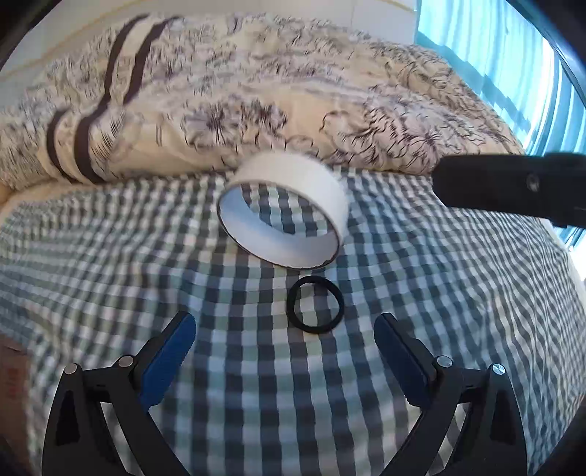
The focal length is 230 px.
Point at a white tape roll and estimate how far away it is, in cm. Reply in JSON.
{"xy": [302, 175], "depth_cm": 10.9}
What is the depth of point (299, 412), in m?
0.097
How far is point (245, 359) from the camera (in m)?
0.117
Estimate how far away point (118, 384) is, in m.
0.048
